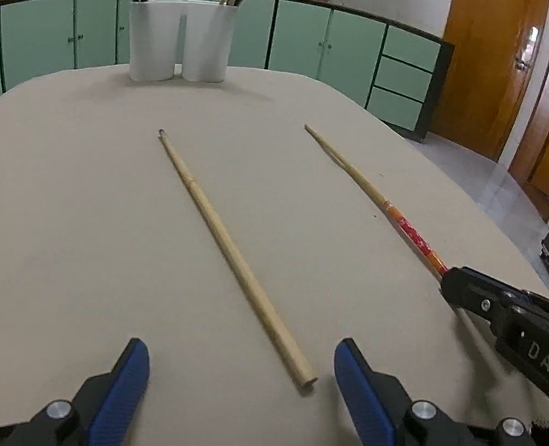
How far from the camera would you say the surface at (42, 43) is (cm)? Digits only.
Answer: 120.6
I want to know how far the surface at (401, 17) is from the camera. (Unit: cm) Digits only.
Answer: 217.1
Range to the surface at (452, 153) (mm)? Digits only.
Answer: 2300
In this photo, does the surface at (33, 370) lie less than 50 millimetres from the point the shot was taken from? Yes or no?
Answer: no
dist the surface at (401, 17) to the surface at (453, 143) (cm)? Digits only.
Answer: 114.9
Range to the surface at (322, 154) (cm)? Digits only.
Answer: 29.7
